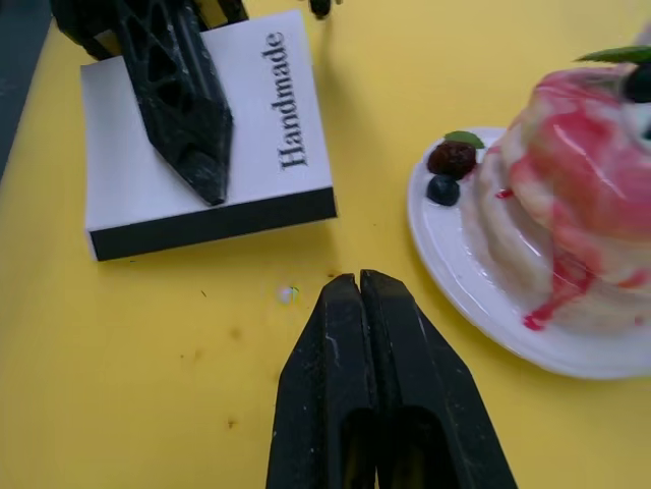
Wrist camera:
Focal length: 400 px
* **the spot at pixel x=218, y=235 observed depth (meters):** 0.13
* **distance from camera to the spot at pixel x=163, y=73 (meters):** 0.13
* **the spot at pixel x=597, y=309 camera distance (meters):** 0.13
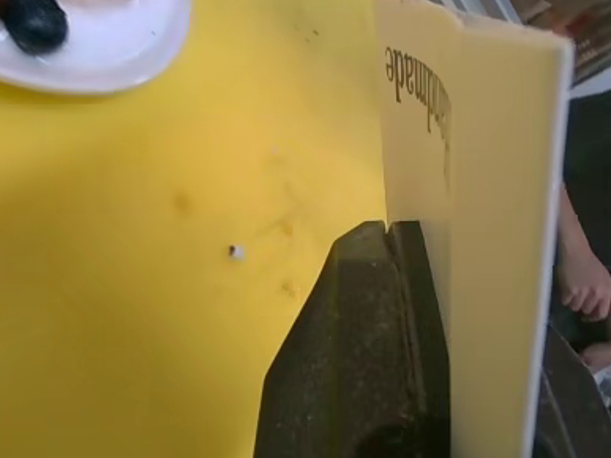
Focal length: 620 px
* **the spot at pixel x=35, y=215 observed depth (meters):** 0.14
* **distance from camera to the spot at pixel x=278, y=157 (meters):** 0.22
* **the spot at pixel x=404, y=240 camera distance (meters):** 0.08
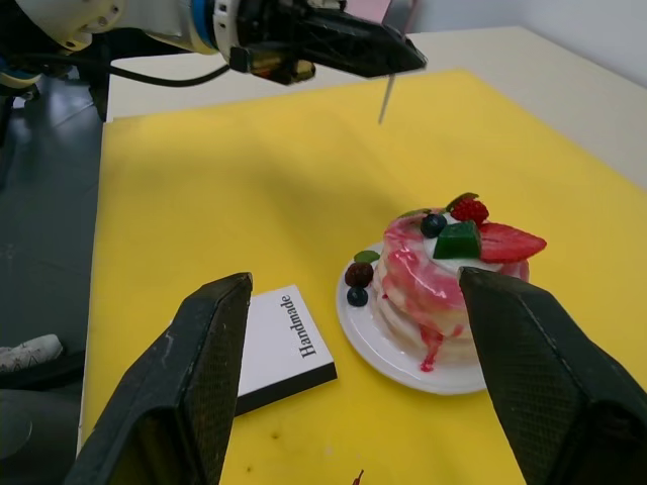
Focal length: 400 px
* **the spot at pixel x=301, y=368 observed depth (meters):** 0.22
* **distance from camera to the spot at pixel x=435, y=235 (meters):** 0.21
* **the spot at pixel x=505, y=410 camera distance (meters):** 0.08
